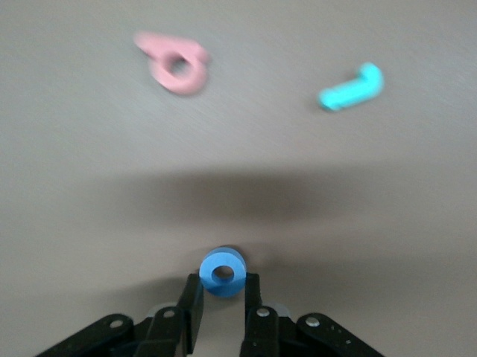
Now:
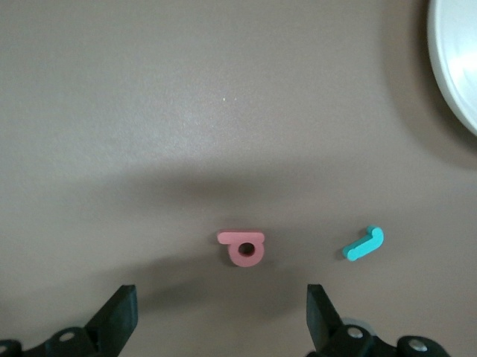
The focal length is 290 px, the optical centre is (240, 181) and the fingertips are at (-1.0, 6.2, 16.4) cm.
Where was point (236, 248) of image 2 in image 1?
[161, 59]
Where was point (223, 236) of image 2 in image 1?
[142, 36]
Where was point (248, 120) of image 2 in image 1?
out of view
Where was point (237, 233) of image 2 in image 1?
[160, 35]
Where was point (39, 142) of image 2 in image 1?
out of view
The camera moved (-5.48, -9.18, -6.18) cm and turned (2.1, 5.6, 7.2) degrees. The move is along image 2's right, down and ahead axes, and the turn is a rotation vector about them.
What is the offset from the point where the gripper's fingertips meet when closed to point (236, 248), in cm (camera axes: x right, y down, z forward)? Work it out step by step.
Same point in image 1: (161, 59)
Lens distortion: small
Corrected for the turn = (161, 59) rotated by (-2.1, -5.6, -7.2) degrees = (117, 80)
Shift in y = 80 - 248 = -168 px
Pixels from centre = 80 - 181 = -101 px
Depth = (focal length * move down - pixels from centre * move ahead) / shift = (290 * (-9.18) - (-101) * (-6.18)) / (-168) = (-2662.2 - 624.18) / (-168) = -3286.38 / (-168) = 19.6 cm
Right of the camera = (x - centre x) * depth / focal length = (236 - 240) * 19.6 / 290 = -0.3 cm
Down from the camera = (y - centre y) * depth / focal length = (248 - 181) * 19.6 / 290 = 4.5 cm
Offset = (right, down, depth) - fingertips = (-0.3, 4.5, 19.6) - (-1.0, 6.2, 16.4) = (0.7, -1.7, 3.2) cm
Is that point where the fingertips would close? no
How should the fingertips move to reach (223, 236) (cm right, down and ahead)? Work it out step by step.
Same point in image 1: (142, 36)
Lens distortion: small
Corrected for the turn = (142, 36) rotated by (-2.1, -5.6, -7.2) degrees = (94, 59)
Shift in y = 59 - 236 = -177 px
Pixels from centre = 59 - 181 = -122 px
Depth = (focal length * move down - pixels from centre * move ahead) / shift = (290 * (-9.18) - (-122) * (-6.18)) / (-177) = (-2662.2 - 753.96) / (-177) = -3416.16 / (-177) = 19.3 cm
Right of the camera = (x - centre x) * depth / focal length = (223 - 240) * 19.3 / 290 = -1.1 cm
Down from the camera = (y - centre y) * depth / focal length = (236 - 181) * 19.3 / 290 = 3.7 cm
Offset = (right, down, depth) - fingertips = (-1.1, 3.7, 19.3) - (-1.0, 6.2, 16.4) = (-0.1, -2.5, 2.9) cm
Is that point where the fingertips would close? no
